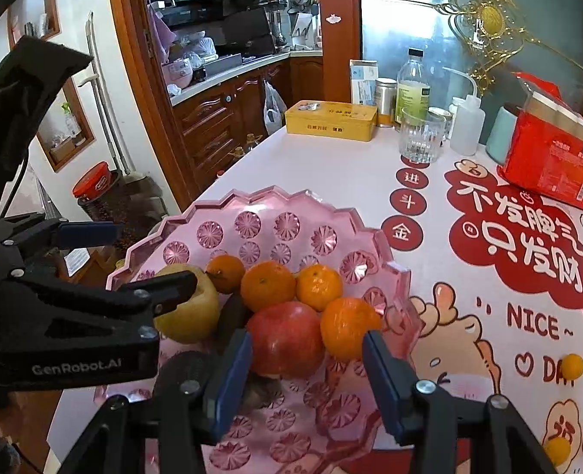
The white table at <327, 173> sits 41.6 centimetres from the camera.
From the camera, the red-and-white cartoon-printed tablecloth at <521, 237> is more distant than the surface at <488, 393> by 12.3 centimetres.
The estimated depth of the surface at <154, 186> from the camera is 121.6 centimetres.
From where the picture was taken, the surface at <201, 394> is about 7.0 centimetres away.
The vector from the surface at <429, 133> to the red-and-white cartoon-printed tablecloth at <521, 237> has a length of 23.4 centimetres.
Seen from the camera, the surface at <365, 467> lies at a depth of 14.1 centimetres.
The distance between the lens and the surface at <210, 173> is 139.2 centimetres.
